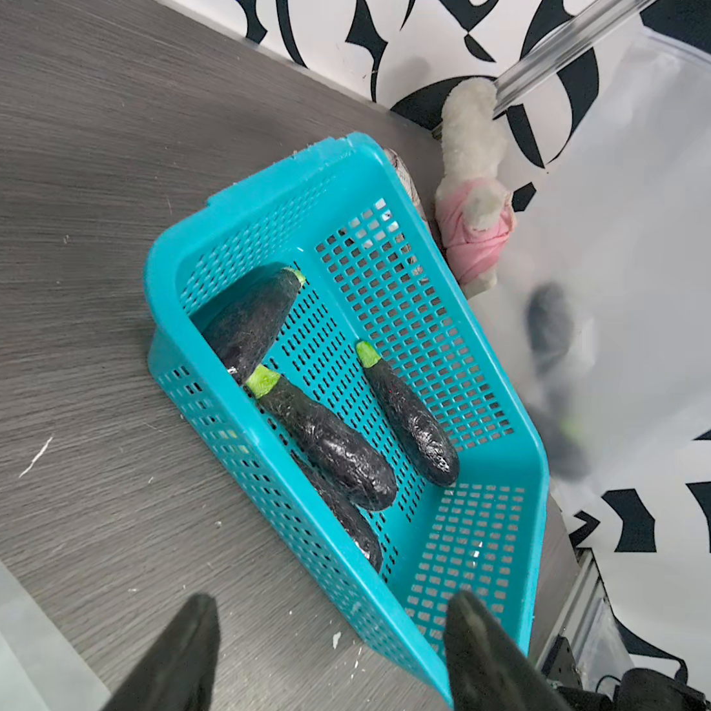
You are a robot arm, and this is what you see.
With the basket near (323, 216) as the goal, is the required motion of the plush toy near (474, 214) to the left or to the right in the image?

left

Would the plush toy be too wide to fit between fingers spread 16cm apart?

no

